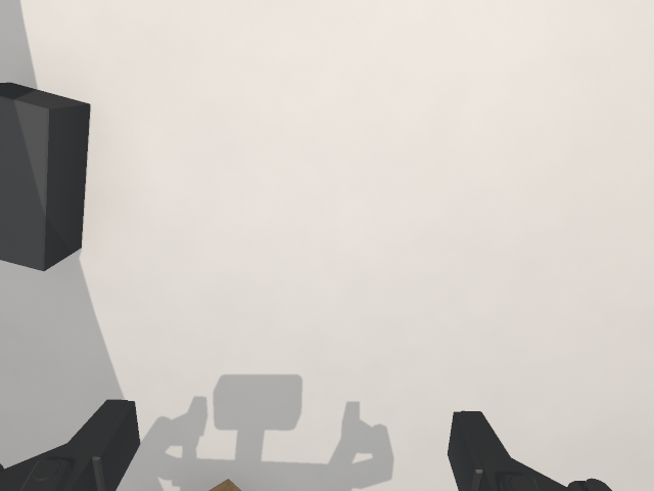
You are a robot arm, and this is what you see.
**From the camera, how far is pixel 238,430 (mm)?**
320

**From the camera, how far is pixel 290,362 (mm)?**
297

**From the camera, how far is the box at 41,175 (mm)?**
226

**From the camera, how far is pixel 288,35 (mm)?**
229

